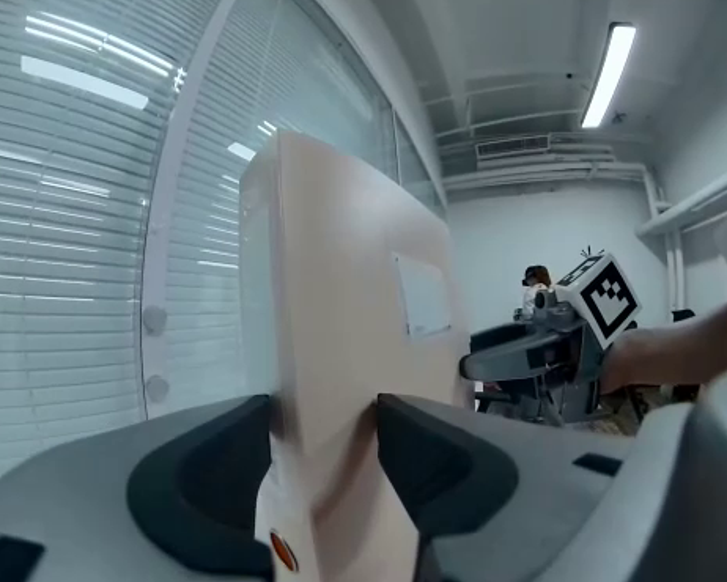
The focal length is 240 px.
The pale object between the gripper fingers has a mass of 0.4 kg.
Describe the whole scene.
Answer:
A wide-angle view shows two dark gripper fingers on either side of a pale, upright, box-like object in a white-walled room. Glass with horizontal blinds behind it fills the left side, while a second gripper carrying a cube with black-and-white markers is on the right. A person is visible in the background, below ceiling pipes and a bright strip light.
camera to the box @ <340, 337> distance pls
Roughly is fine.
Answer:
Approximately 10 cm.
What depth does the camera see the point at <537, 324> at? Roughly is fine.
Answer:
Approximately 25 cm.
Could you estimate how far the point at <466, 167> is from the camera? Roughly is fine.
Answer:
Approximately 316 cm.
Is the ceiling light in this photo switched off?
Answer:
No, the ceiling light is glowing brightly.
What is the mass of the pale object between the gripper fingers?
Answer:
The pale object has a mass of 0.4 kg.
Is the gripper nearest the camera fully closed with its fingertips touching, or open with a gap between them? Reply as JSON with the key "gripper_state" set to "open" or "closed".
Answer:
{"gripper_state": "open"}
From where the camera sits, does the point at <173, 162> lie nearer than the point at <403, 478>? (yes/no)
Answer:
No.
